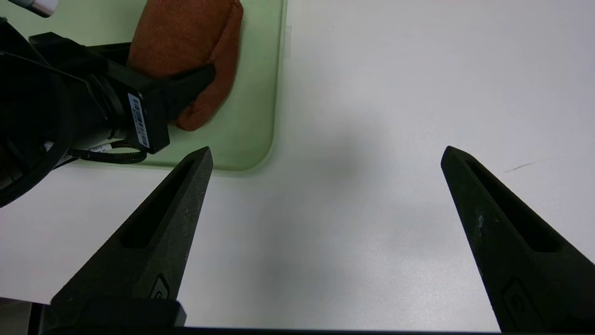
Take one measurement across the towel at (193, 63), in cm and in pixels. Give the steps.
Real size ≈ 8.4 cm
Edge pixels: (129, 56), (236, 68)
Size in pixels = √((236 − 129)² + (68 − 56)²) = 108 px
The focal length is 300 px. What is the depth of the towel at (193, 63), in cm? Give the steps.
Depth = focal length × real size / size in pixels = 300 × 8.4 / 108 = 23.3 cm
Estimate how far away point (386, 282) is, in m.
0.244
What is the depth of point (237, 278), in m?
0.266
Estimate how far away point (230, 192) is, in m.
0.273
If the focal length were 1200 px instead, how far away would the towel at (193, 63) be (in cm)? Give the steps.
Depth = focal length × real size / size in pixels = 1200 × 8.4 / 108 = 93.3 cm
